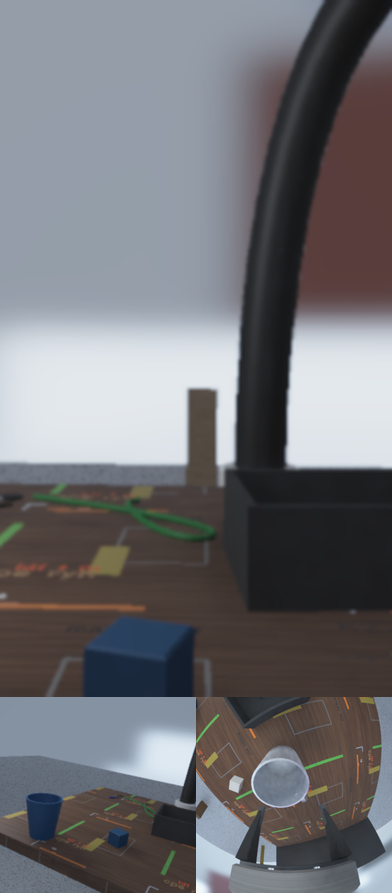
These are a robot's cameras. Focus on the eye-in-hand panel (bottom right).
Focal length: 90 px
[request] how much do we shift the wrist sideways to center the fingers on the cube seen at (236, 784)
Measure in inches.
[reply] 5.7 in left
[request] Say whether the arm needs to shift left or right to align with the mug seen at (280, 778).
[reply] Left
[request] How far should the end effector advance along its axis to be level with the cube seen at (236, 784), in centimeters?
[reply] 9.3 cm
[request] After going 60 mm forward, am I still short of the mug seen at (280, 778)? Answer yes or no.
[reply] Yes
